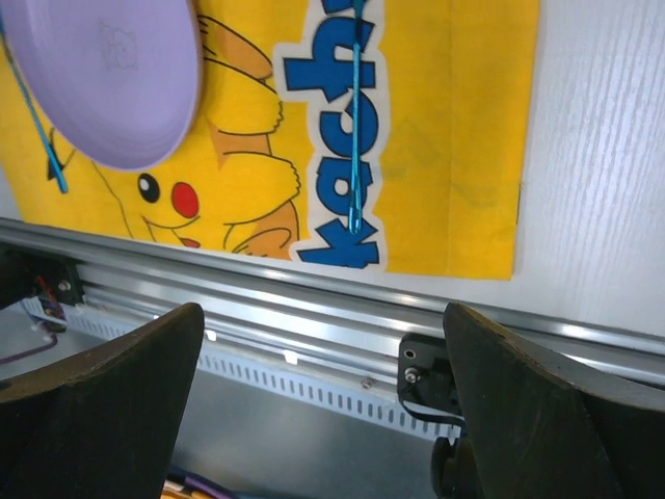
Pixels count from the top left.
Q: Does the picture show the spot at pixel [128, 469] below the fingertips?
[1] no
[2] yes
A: 2
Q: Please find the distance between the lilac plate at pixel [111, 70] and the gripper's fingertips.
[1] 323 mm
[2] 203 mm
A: 1
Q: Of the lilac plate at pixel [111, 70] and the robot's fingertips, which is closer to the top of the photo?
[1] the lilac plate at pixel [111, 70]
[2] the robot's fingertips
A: 1
